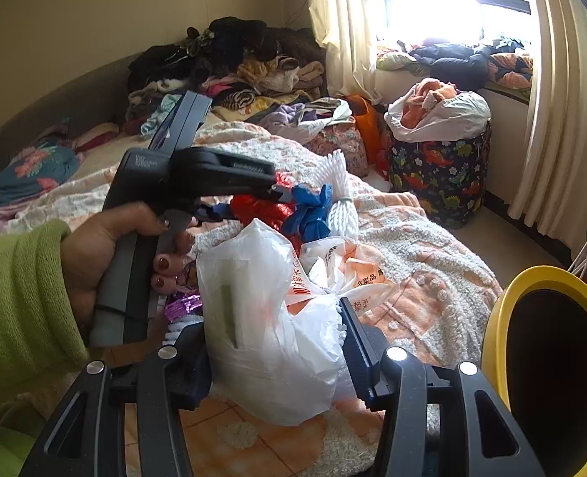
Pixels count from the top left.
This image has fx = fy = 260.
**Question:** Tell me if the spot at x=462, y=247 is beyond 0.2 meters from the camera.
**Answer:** yes

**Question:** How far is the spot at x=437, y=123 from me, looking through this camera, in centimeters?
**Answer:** approx. 81.0 centimeters

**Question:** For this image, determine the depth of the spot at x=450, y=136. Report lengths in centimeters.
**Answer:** approx. 80.3 centimeters

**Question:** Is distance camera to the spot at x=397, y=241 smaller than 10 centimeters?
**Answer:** no

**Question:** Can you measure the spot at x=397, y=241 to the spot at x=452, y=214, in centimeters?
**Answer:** approx. 94.4 centimeters

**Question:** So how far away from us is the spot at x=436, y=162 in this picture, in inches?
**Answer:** approx. 35.7 inches

